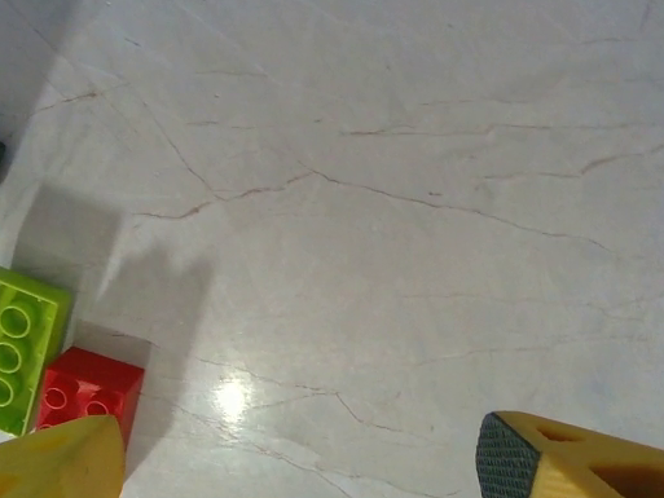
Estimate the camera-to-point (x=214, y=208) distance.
182 mm
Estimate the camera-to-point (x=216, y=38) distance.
168 mm
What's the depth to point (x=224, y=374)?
198 mm
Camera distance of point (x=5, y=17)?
166 mm
